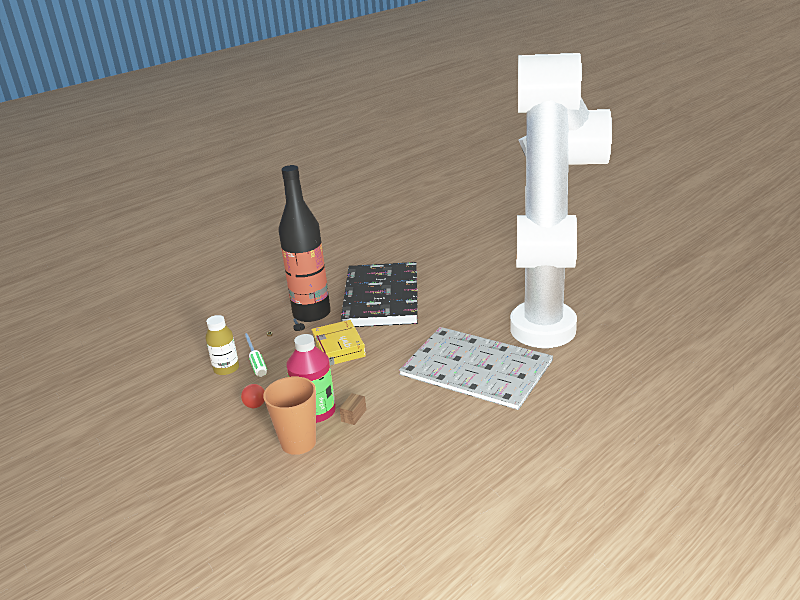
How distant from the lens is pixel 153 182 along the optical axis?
2.194 meters

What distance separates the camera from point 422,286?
5.154ft

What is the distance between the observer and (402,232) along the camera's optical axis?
1796 mm

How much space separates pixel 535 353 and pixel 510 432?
0.202m

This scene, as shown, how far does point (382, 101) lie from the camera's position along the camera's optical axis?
2.731 metres

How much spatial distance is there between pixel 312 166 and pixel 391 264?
2.340ft

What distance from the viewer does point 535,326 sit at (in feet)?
4.431

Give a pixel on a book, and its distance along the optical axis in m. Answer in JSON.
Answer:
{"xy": [477, 367], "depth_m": 1.301}

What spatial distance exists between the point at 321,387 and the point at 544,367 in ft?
1.243

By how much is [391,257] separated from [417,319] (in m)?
0.270

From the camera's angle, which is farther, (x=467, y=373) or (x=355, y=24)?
(x=355, y=24)

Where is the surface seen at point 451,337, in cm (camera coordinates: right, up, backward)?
(9.3, -6.8, -138.5)

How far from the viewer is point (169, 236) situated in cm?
186.9

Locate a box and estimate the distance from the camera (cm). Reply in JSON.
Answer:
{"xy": [339, 342], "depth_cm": 136.4}

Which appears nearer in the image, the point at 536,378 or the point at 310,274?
the point at 536,378

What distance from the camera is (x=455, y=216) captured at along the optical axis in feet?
6.077

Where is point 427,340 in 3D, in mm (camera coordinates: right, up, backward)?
(50, -73, -1382)

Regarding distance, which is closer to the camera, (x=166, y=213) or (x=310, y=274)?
(x=310, y=274)

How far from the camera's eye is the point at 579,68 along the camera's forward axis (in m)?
1.199
